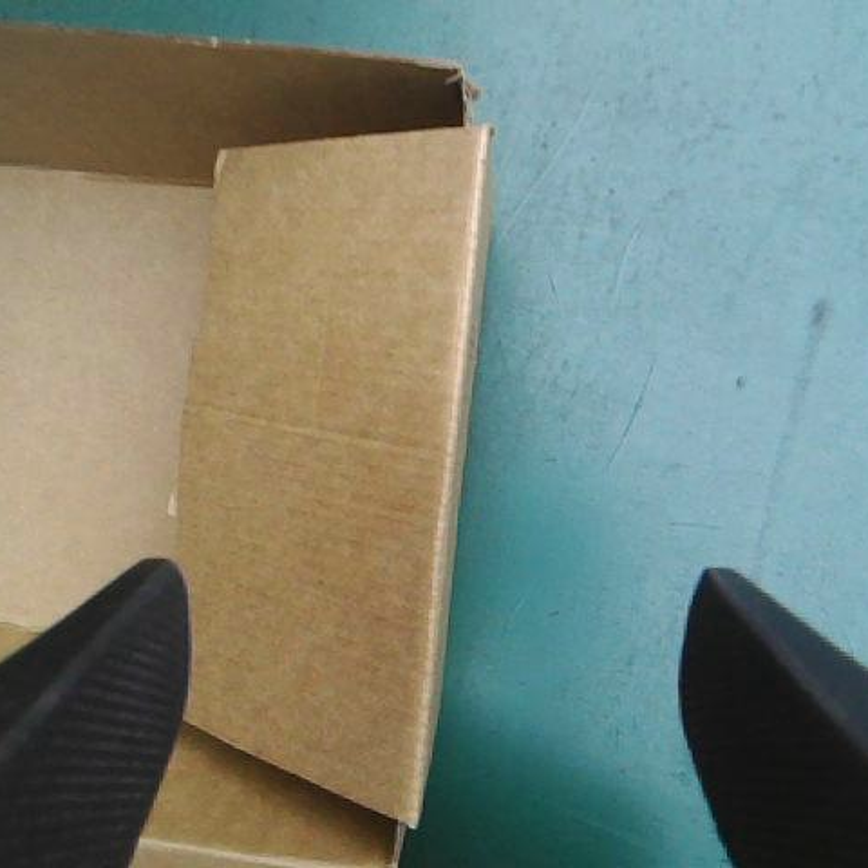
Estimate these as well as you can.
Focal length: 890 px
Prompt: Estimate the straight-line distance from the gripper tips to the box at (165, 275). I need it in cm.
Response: 25.9 cm.

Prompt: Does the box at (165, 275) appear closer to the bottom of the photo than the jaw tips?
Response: No.

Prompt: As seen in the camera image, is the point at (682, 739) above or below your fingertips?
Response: Below.

